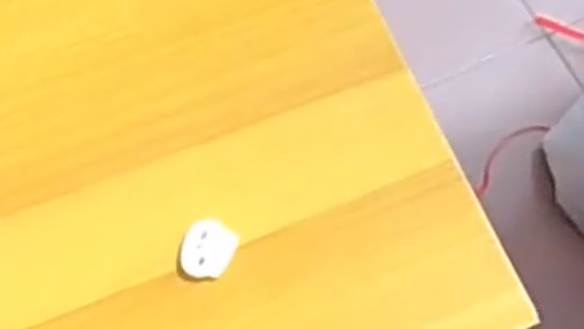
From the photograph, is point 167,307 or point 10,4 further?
point 10,4

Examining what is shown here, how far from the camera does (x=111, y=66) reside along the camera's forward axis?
1.378 feet

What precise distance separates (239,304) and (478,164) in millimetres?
599

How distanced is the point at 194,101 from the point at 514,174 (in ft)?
1.823

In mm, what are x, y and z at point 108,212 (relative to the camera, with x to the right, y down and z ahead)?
(-75, 20, 393)

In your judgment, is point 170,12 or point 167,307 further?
point 170,12

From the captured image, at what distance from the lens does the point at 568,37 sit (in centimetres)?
99.5

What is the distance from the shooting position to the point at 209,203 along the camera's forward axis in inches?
15.35

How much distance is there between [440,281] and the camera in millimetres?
368

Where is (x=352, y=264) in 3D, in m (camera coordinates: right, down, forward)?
(0.024, 0.039, 0.376)

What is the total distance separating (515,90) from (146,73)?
1.905 feet

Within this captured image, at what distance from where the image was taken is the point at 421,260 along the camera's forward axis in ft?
1.223

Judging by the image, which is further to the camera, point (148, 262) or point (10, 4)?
point (10, 4)

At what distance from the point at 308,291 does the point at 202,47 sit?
0.121 metres

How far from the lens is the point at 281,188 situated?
0.391 m

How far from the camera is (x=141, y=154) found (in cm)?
40.1

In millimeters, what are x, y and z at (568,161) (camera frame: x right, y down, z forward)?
(254, -3, 864)

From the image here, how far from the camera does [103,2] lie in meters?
0.434

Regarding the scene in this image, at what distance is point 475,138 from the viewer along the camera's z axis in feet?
3.070

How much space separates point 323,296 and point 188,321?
0.174 feet

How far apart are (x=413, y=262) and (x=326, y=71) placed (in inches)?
3.67
